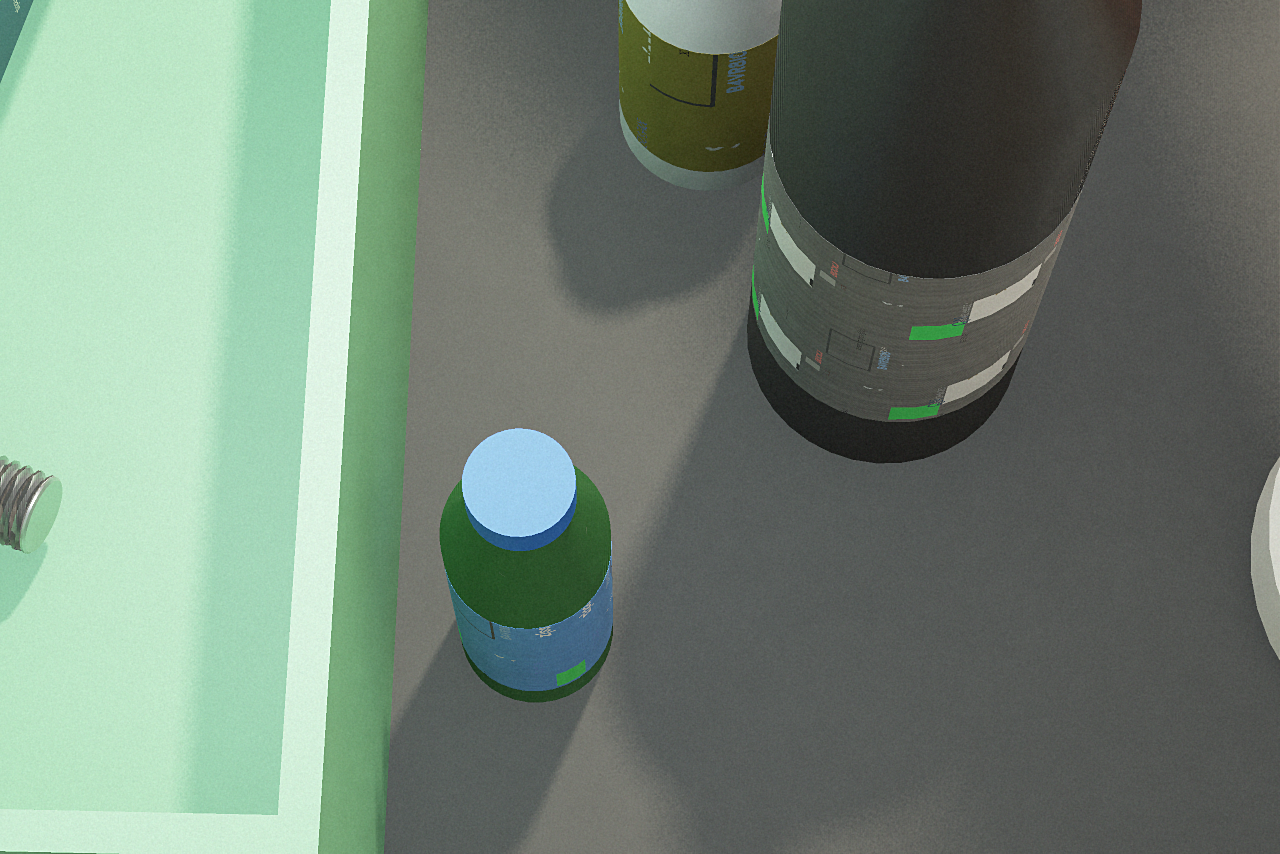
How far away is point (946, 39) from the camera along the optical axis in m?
0.65

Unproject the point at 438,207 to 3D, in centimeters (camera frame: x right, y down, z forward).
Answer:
(-6.6, -7.2, 91.5)

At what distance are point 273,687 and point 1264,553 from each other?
308mm

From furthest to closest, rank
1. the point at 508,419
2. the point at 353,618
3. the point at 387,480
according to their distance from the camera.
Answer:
the point at 508,419 > the point at 387,480 > the point at 353,618

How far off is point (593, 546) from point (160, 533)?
0.588 ft

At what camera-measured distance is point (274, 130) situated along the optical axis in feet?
3.02

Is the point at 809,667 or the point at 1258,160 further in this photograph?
the point at 1258,160

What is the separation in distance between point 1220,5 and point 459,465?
30.3 cm

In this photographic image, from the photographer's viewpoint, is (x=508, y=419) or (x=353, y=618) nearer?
(x=353, y=618)

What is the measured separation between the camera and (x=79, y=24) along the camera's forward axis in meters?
0.93

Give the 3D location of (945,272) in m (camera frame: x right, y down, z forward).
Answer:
(0.081, -0.041, 0.736)

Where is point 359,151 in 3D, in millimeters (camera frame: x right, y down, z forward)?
(-74, -73, 735)

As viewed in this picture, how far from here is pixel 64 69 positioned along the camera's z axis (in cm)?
92.8

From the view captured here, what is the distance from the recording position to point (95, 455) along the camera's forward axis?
0.88 metres

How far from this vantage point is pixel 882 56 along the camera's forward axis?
655 mm

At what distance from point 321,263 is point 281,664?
181 millimetres

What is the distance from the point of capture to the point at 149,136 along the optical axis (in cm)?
92.0

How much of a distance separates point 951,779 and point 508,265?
22.0cm

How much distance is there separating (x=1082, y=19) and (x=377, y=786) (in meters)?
0.32

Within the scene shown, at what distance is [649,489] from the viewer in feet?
2.90

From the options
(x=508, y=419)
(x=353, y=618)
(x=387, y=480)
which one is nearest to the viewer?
(x=353, y=618)

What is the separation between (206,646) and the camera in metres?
0.86

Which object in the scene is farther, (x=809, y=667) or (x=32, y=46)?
(x=32, y=46)
